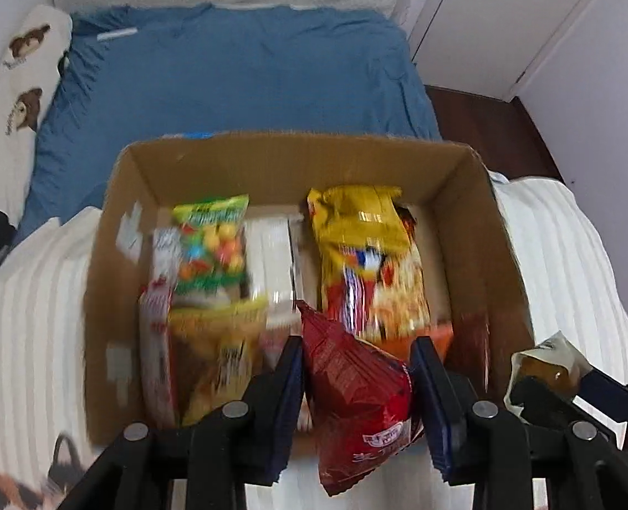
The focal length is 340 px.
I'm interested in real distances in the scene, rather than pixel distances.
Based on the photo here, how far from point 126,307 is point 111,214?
79 millimetres

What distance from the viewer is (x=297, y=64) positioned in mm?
933

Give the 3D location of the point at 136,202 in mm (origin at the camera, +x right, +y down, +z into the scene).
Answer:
(-167, -48, 285)

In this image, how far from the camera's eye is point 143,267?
301mm

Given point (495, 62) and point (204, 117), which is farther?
point (495, 62)

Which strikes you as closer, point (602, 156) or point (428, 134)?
point (428, 134)

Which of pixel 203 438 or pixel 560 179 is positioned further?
pixel 560 179

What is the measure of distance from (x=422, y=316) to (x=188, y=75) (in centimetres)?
94.3

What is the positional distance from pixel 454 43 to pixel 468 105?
41.2cm

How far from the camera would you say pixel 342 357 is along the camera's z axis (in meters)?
0.104

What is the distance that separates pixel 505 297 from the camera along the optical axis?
0.832 feet

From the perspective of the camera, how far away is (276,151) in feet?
0.925

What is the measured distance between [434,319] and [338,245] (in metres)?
0.124

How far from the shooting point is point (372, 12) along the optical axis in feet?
3.642

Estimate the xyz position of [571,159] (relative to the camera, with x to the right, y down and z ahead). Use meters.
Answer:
(1.430, -0.549, 1.459)

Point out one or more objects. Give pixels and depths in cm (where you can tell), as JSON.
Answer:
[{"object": "blue sheet", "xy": [244, 67], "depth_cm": 89.8}, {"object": "green candy bag", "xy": [210, 239], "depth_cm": 29.0}, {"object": "pastry", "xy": [543, 367]}, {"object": "open cardboard box", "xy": [294, 156], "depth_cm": 29.0}, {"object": "striped cream blanket", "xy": [22, 322]}, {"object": "yellow bag", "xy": [366, 234], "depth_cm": 29.2}]

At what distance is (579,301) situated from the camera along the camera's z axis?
0.329 metres

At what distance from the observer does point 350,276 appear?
0.961 feet
